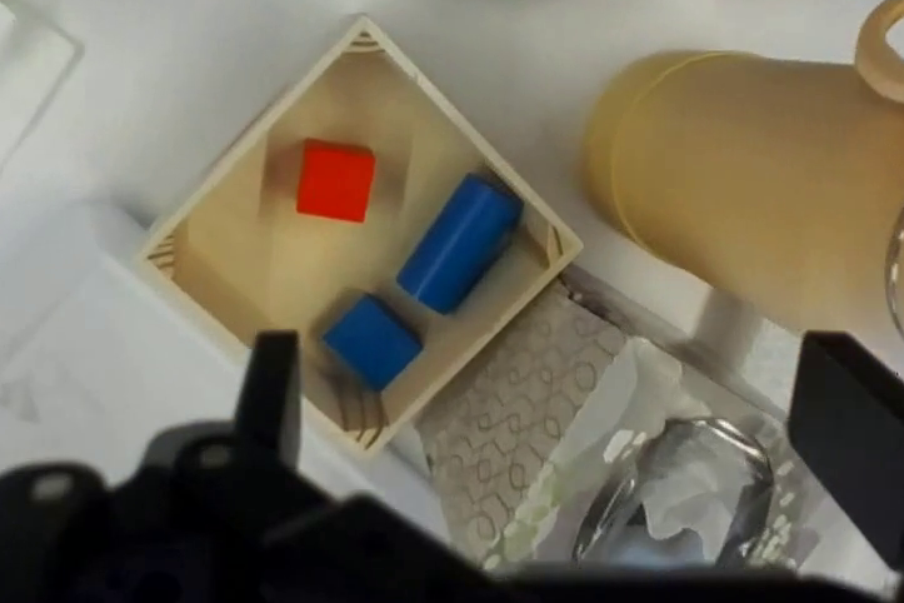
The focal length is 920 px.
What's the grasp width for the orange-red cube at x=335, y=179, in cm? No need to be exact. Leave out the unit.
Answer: 3
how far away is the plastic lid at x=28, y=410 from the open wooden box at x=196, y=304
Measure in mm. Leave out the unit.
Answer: 97
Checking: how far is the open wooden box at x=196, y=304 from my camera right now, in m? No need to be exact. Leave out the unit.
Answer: 0.41
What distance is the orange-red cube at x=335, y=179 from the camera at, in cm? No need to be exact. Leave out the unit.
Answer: 40
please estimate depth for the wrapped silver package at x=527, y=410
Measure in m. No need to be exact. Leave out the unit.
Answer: 0.37
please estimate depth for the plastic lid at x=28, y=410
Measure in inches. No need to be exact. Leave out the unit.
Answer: 17
